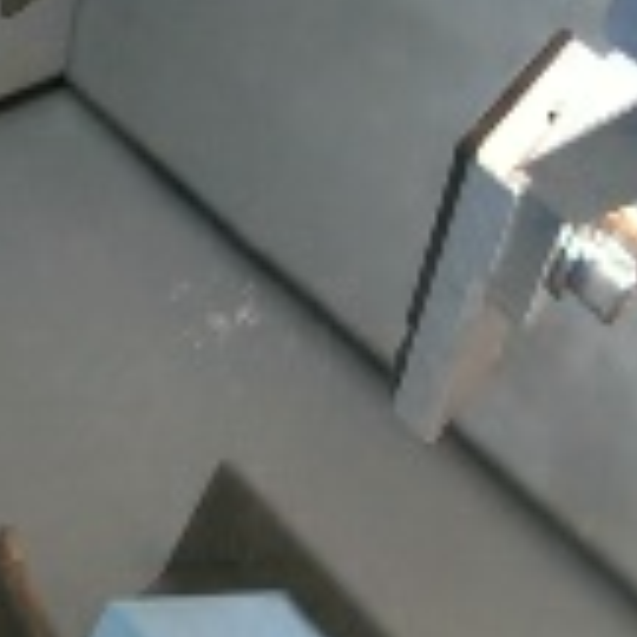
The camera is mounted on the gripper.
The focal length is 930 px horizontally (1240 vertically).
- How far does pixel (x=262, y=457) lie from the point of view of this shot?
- Approximately 39.4 cm
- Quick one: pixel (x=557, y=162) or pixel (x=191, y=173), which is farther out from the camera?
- Pixel (x=191, y=173)
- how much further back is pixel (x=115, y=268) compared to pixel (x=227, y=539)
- Approximately 12.2 cm
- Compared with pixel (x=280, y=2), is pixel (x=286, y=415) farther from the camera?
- No
